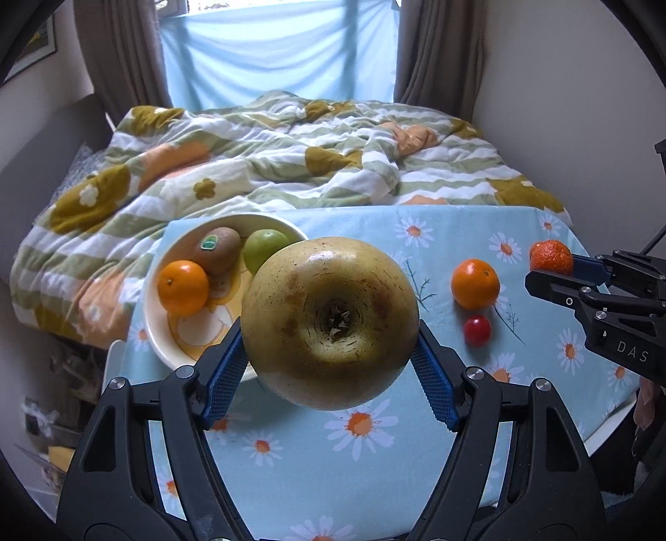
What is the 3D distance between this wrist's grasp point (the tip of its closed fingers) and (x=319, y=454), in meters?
0.14

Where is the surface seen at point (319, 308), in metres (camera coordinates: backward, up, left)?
(-0.075, -0.016, 0.003)

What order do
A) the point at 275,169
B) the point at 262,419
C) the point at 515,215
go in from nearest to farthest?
the point at 262,419
the point at 515,215
the point at 275,169

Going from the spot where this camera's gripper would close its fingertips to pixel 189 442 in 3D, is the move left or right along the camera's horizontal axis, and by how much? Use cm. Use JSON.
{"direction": "left", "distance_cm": 3.3}

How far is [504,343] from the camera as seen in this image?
0.23 meters

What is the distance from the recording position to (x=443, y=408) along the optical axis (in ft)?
0.21

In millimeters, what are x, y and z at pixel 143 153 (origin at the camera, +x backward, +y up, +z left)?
(-620, 324, 602)

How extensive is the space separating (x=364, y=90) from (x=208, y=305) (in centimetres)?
147.3

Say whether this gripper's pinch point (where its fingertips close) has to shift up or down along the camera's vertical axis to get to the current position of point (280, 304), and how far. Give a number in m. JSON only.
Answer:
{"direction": "up", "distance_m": 0.020}

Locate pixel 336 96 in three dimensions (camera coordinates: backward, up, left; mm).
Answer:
(-1282, 910, -35)

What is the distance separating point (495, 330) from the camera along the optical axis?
0.776 feet

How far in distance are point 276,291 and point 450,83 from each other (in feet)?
5.06

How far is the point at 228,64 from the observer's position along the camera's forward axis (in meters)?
1.04

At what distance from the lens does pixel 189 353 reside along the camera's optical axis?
0.704 ft

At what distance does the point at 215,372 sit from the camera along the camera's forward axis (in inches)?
2.75

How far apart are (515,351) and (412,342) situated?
0.24 m

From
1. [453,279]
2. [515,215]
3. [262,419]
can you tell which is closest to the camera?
[262,419]

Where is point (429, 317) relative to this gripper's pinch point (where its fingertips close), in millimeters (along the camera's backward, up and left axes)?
(-121, -32, -105)

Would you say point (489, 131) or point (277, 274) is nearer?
point (277, 274)

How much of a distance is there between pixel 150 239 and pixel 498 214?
789mm

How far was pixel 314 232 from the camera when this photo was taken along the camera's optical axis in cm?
32.4

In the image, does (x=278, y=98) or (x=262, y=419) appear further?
(x=278, y=98)

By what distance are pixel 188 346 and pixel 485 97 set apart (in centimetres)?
149.3

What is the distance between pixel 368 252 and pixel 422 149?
2.876ft

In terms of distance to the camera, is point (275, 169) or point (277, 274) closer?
point (277, 274)

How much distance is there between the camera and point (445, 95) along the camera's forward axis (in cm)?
113.5

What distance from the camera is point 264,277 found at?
0.08 metres
